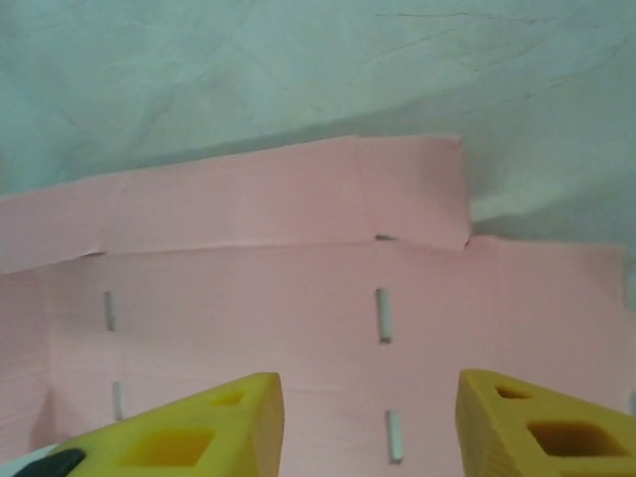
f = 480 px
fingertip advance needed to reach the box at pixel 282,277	10 cm
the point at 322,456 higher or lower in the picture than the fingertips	lower
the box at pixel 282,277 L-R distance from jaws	left by 3 cm
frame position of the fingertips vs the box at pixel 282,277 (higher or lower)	lower
